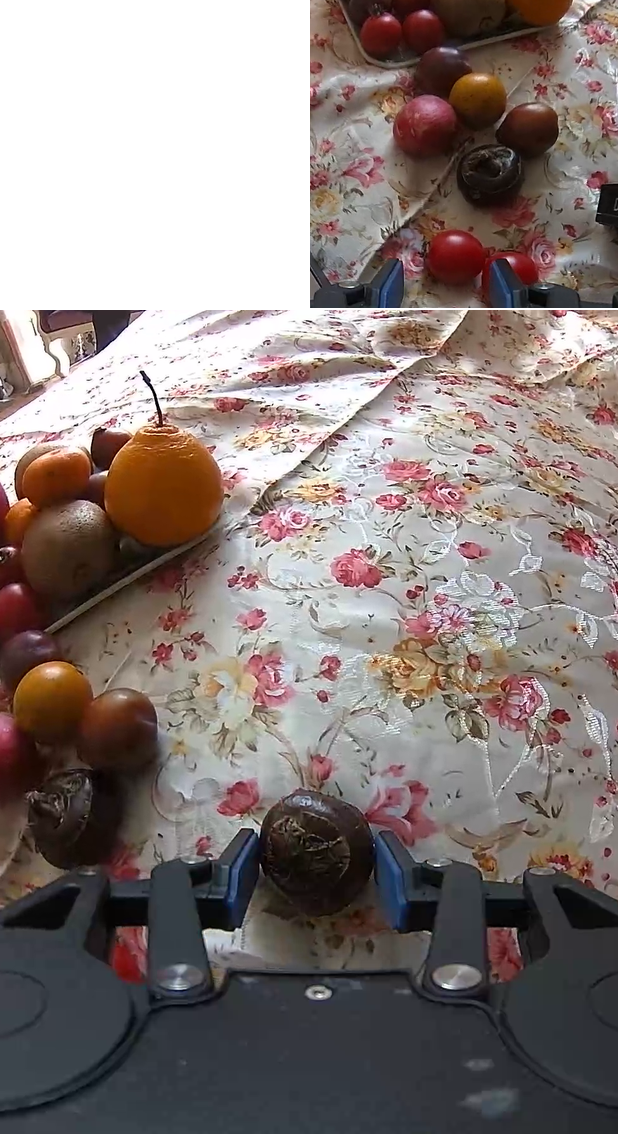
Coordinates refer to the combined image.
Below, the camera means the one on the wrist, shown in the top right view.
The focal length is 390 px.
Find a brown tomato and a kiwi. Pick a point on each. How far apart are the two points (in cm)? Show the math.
Brown tomato: at (526, 128), depth: about 24.1 cm
Kiwi: at (468, 3), depth: about 27.4 cm
Difference in the image plane: about 10.7 cm
Depth difference = 27.4 - 24.1 = 3.3 cm
Distance = sqrt(difference in the image plane^2 + depth difference^2) = sqrt(10.7^2 + 3.3^2) = 11.2 cm
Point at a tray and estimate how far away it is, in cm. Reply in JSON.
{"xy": [399, 60], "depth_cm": 28.0}
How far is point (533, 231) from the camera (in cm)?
23.8
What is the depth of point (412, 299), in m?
0.21
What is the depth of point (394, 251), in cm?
22.3
